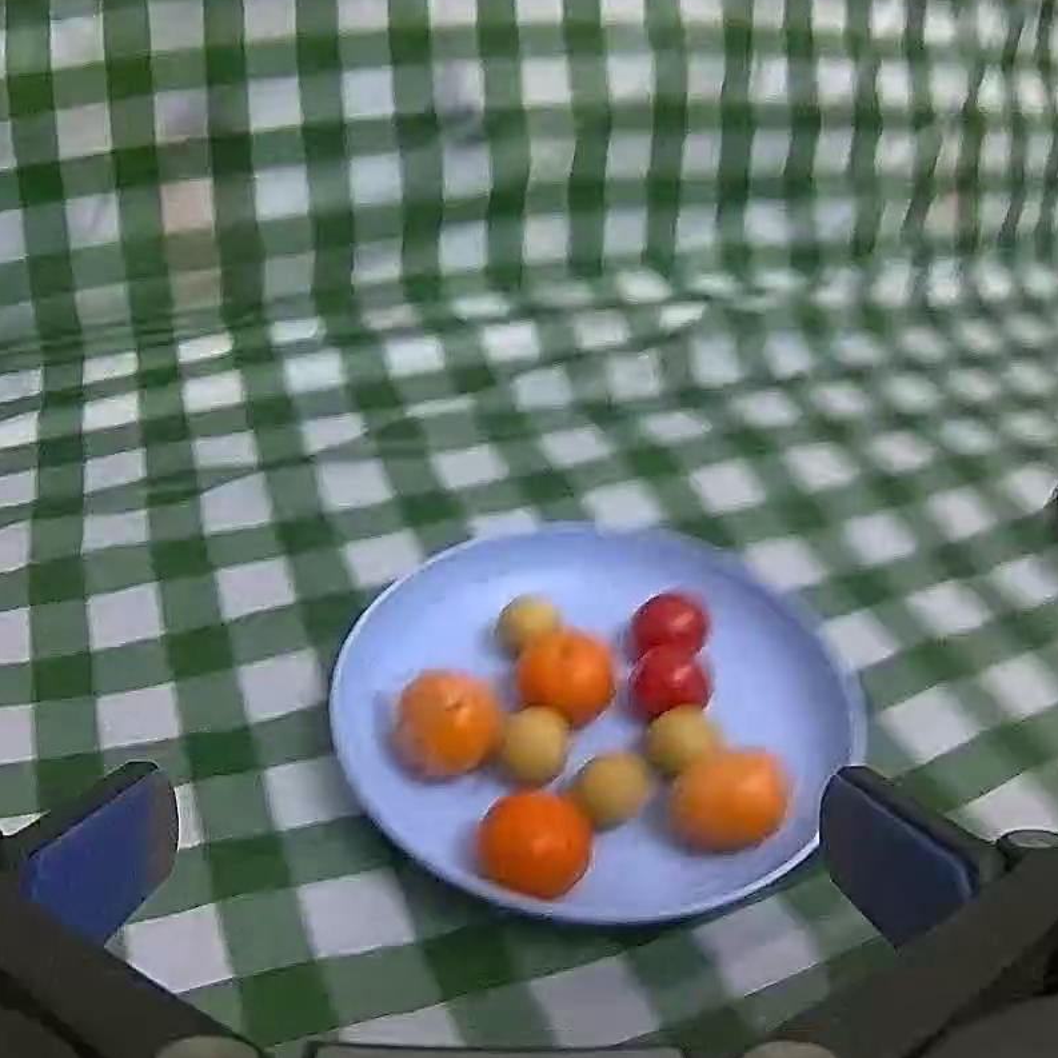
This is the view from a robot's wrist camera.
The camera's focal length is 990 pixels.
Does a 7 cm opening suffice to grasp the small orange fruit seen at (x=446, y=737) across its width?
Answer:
yep
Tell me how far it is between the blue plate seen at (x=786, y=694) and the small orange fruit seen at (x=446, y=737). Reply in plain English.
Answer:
~14.4 cm
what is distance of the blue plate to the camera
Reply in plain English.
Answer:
Looks like 39.3 cm.
